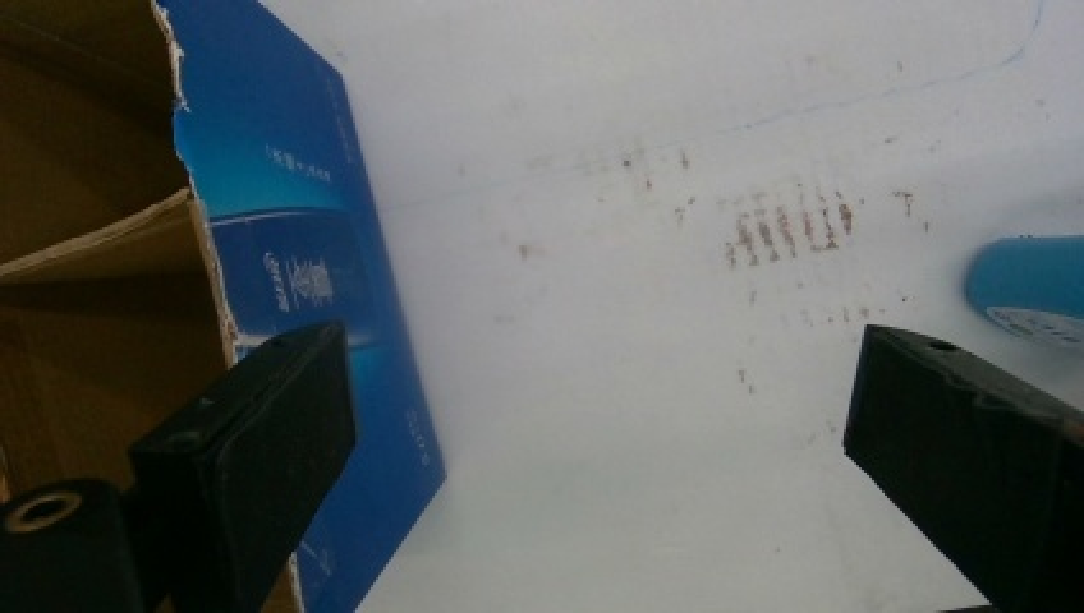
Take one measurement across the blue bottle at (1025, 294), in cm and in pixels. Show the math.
Physical size ≈ 5.0 cm
Opposite edges: (1025, 238), (1025, 335)
Size in pixels = 335 - 238 = 97 px
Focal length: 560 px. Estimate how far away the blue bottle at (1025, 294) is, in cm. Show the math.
Distance from the camera = focal length * physical size / size in pixels = 560 * 5.0 / 97 = 28.9 cm
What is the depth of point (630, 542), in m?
0.332
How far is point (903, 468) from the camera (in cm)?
8.2
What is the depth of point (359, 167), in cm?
31.1
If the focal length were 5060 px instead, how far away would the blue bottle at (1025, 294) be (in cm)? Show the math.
Distance from the camera = focal length * physical size / size in pixels = 5060 * 5.0 / 97 = 260.8 cm
